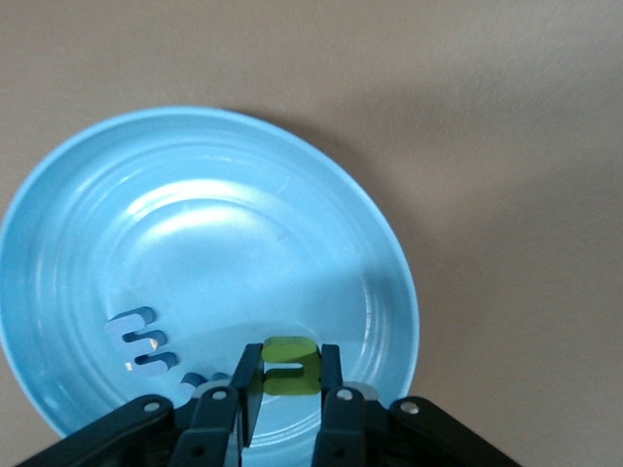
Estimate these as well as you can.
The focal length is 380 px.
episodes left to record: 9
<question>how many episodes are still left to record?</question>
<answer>There are 9 episodes left to record.</answer>
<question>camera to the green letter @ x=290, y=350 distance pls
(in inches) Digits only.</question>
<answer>5.6</answer>
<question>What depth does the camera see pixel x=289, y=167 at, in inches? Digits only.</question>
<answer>6.6</answer>
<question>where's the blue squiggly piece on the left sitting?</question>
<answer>It's lying on the light blue plate.</answer>
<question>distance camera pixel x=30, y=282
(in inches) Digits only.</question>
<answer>7.3</answer>
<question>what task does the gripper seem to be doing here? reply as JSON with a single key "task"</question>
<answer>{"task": "picking up or placing a green letter-shaped piece at the plate"}</answer>
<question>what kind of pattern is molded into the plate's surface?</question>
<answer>concentric circular rings</answer>
